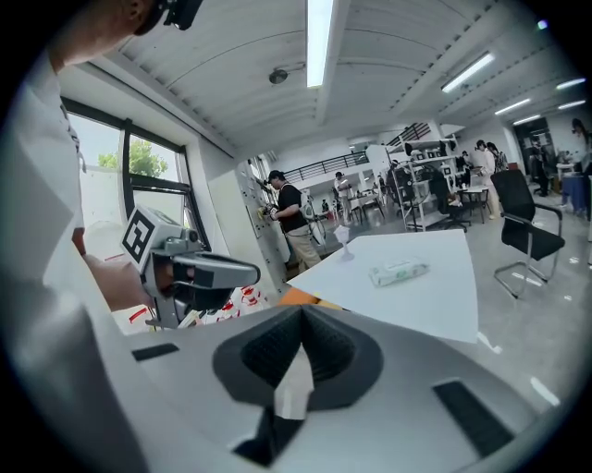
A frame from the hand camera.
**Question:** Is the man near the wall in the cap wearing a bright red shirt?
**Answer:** No, the man in the cap is wearing a black shirt.

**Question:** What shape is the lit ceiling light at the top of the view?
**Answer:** Long and rectangular

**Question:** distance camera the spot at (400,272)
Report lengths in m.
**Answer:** 0.40 metres

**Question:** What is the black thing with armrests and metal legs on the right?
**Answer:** An office chair

